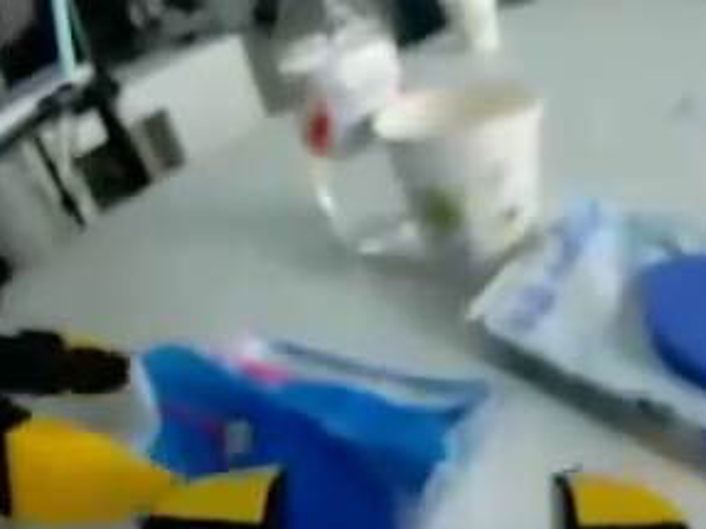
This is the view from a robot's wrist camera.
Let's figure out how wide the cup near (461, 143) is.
around 5.8 centimetres

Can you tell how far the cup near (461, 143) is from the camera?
around 20.1 centimetres

